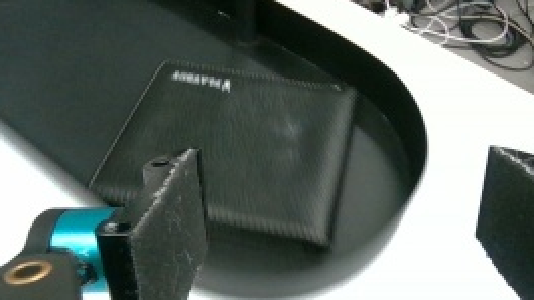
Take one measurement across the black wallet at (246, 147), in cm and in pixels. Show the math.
True span ~ 11.1 cm
Edges: (126, 121), (340, 168)
Span in the image = sqrt((340 - 126)**2 + (168 - 121)**2) = 219 px
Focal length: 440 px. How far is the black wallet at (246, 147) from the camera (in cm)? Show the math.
Depth = focal length * true span / span in the image = 440 * 11.1 / 219 = 22.3 cm
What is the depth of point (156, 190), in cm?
8.7
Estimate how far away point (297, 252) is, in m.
0.194
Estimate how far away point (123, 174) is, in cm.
20.1
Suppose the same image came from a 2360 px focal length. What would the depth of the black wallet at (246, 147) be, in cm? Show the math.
Depth = focal length * true span / span in the image = 2360 * 11.1 / 219 = 119.6 cm
